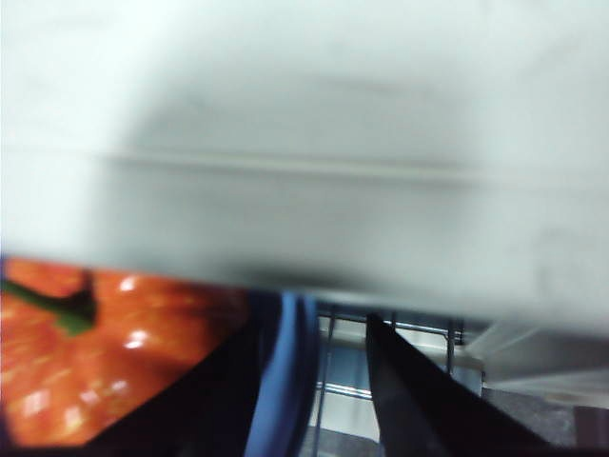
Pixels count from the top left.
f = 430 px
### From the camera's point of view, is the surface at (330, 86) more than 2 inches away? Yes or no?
yes

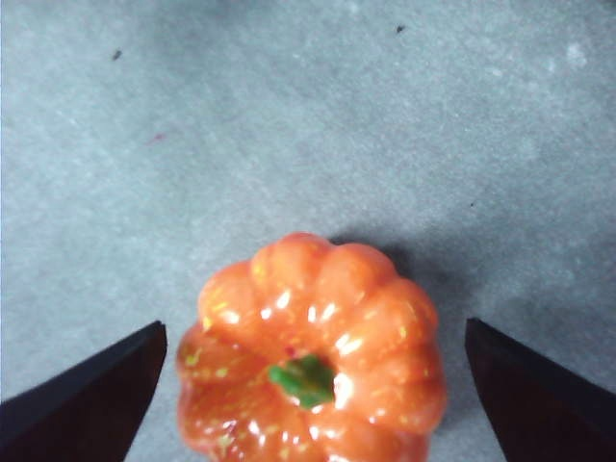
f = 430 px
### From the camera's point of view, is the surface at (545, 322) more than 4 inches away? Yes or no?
yes

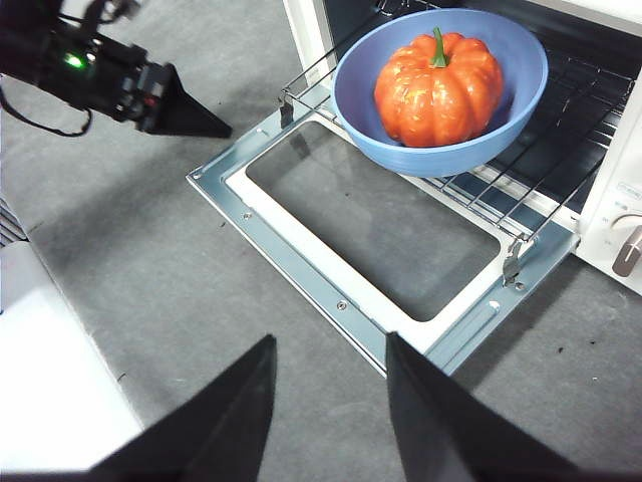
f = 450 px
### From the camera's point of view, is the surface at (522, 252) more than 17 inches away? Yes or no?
no

